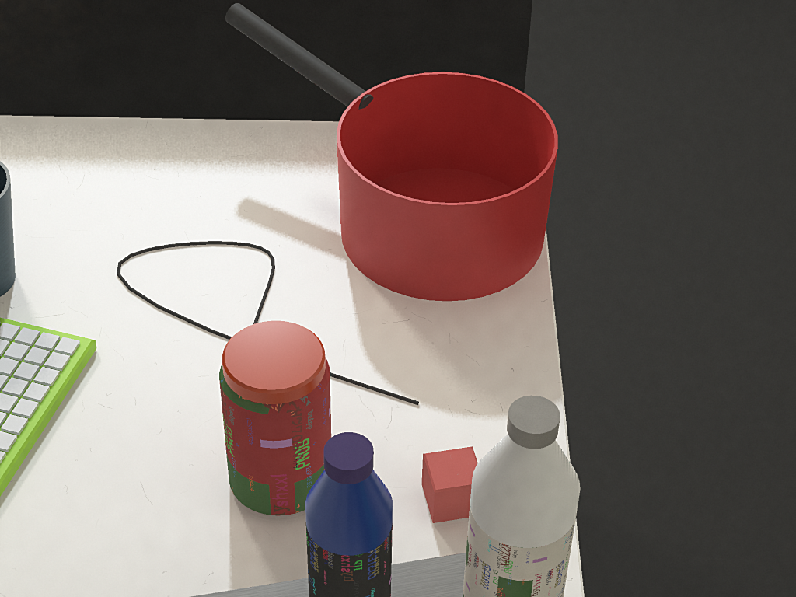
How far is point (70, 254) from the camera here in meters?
1.37

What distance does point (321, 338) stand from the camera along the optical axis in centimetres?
129.2

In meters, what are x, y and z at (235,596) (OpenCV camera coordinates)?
(-0.111, 0.202, 0.995)

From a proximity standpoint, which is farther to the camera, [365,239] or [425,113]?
[425,113]

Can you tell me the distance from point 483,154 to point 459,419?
1.080ft

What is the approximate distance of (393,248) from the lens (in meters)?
1.30

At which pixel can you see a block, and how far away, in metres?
(448,483), 1.122 metres

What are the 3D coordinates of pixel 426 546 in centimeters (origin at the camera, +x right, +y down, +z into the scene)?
(2.2, 19.1, 112.8)

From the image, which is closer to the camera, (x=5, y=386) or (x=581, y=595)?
(x=581, y=595)

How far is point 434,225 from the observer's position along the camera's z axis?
1.27 m

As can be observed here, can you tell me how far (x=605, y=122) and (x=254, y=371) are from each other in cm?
198.1

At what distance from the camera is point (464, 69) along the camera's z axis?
1.76 metres

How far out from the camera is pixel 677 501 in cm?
222.2

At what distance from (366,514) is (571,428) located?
57.96 inches

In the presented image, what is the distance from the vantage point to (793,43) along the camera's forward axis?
3154 mm

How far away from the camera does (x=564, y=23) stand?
10.483 ft

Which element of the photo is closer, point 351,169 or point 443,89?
point 351,169

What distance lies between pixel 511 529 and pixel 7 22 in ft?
3.61
